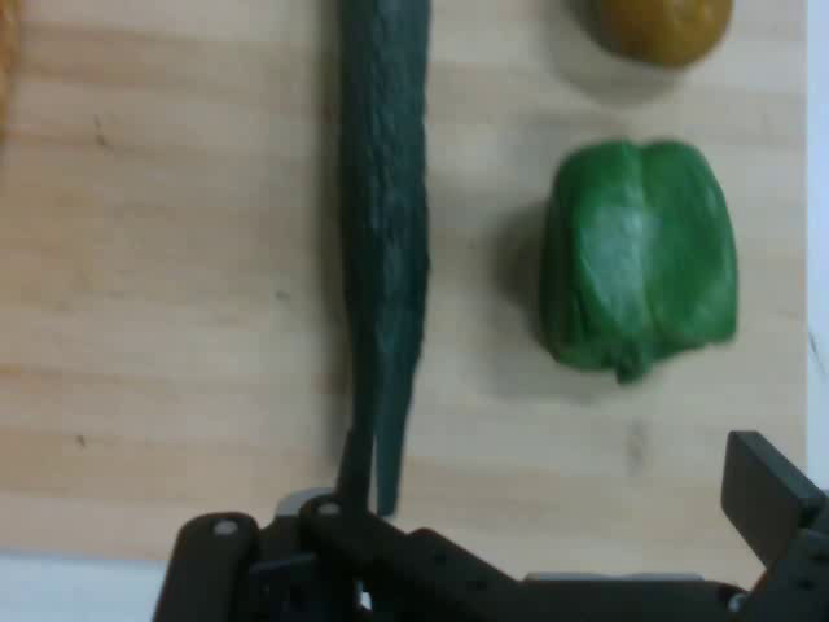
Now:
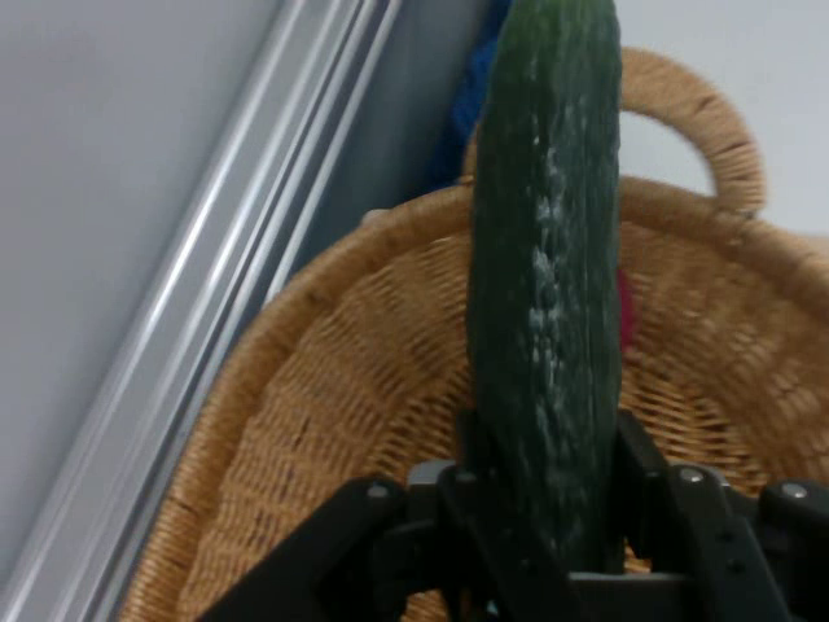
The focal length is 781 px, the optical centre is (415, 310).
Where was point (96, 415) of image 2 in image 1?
out of view
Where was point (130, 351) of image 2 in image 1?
out of view
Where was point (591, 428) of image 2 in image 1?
moved
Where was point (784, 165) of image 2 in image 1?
out of view
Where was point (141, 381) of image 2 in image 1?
out of view
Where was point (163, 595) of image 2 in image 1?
out of view
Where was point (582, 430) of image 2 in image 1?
moved
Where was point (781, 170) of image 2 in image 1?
out of view
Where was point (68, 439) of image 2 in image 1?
out of view
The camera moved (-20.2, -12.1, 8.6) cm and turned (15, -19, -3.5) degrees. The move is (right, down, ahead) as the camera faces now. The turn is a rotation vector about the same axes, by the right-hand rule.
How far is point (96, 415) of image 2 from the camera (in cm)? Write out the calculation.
Match in image 1: out of view, so can't triangulate
Depth: about 34.0 cm
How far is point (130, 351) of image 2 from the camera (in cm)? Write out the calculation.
Match in image 1: out of view, so can't triangulate
Depth: about 34.7 cm
